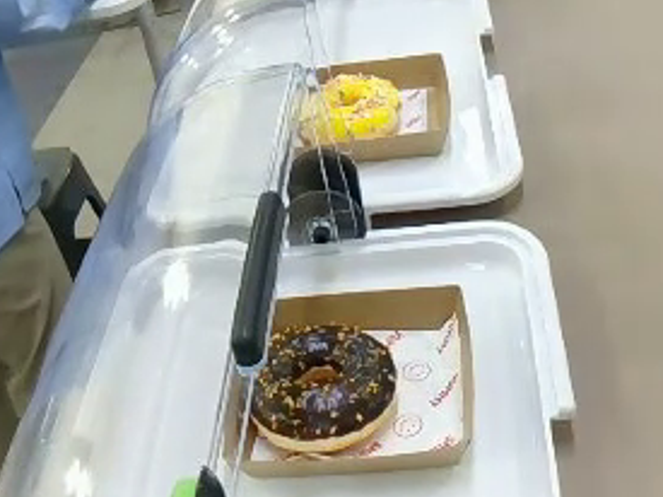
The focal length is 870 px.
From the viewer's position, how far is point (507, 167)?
0.659 meters

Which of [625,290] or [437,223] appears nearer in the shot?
[625,290]

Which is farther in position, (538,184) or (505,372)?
(538,184)

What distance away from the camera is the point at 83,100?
2662 mm

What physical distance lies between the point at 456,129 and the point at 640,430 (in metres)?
0.338

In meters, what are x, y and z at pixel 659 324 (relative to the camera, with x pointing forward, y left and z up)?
(0.550, -0.217, -0.052)

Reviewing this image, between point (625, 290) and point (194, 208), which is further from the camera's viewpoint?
point (625, 290)

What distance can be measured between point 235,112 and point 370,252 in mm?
183

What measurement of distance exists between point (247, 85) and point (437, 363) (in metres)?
0.207

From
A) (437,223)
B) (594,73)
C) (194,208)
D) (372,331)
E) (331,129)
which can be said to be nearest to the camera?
(194,208)

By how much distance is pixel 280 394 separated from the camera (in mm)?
517

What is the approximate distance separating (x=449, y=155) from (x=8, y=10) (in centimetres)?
45.5

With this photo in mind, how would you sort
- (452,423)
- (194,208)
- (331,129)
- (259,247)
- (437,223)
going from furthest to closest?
(331,129)
(437,223)
(452,423)
(194,208)
(259,247)

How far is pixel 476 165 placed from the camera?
2.275 ft

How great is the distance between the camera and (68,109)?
264.3cm

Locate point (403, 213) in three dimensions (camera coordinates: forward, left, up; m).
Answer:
(0.664, -0.055, 0.027)

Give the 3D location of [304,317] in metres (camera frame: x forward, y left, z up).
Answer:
(0.572, 0.018, -0.045)

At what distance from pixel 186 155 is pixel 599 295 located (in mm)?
303

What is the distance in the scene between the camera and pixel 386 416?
50.4 cm

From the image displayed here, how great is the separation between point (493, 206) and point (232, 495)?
0.310 meters

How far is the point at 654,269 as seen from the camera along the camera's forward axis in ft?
1.932

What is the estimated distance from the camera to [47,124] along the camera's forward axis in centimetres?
259.7

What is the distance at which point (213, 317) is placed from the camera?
0.341 meters
